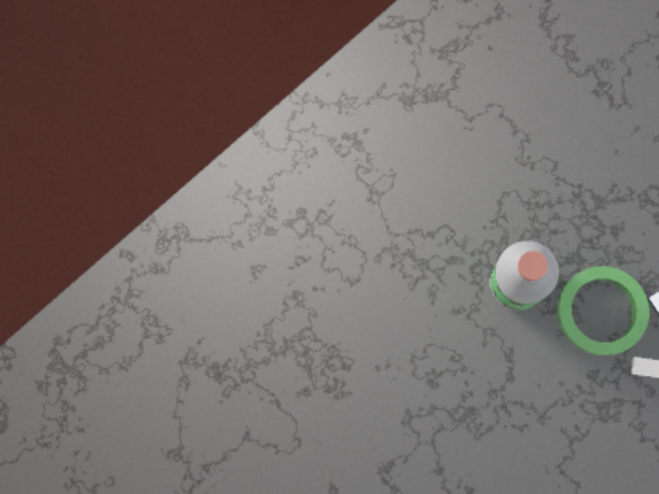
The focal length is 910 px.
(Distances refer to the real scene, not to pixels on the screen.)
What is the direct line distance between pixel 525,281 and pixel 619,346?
192 mm

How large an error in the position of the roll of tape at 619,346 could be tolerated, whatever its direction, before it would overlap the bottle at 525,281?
19 mm

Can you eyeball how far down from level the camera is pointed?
80 deg

